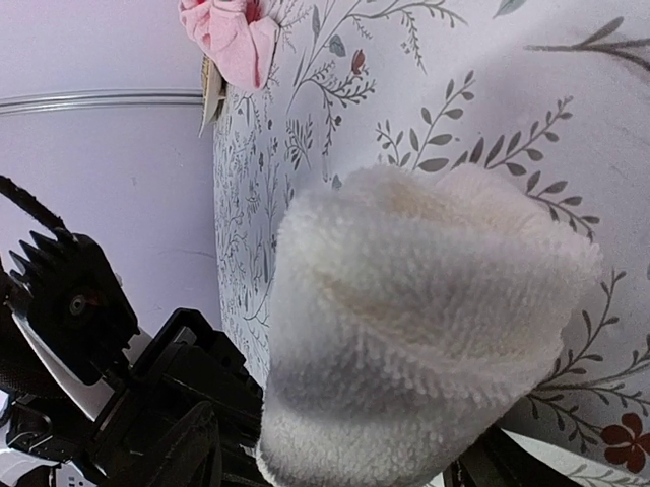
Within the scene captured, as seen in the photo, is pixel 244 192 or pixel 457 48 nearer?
pixel 457 48

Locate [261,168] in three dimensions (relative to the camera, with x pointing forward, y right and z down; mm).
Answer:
(297, -57, -64)

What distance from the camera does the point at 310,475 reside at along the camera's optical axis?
7.0 cm

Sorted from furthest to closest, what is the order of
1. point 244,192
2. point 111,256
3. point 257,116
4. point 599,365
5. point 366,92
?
point 111,256 > point 244,192 > point 257,116 > point 366,92 > point 599,365

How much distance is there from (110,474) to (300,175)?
7.35 inches

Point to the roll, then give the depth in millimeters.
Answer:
[427,325], 53 millimeters

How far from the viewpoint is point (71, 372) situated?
0.092 metres

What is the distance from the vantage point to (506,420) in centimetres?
7.5

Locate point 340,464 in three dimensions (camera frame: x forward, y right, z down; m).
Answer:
(0.065, 0.003, 0.049)

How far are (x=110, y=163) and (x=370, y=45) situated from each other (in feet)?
2.341

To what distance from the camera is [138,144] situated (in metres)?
0.668

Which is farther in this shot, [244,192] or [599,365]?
[244,192]

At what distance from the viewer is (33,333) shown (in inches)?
3.09

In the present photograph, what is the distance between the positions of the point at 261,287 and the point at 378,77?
0.754 ft

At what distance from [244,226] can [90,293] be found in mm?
281

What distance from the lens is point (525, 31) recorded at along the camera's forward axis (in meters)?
0.064

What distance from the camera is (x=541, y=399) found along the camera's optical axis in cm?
6.6

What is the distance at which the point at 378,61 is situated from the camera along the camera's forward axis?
12.4 centimetres
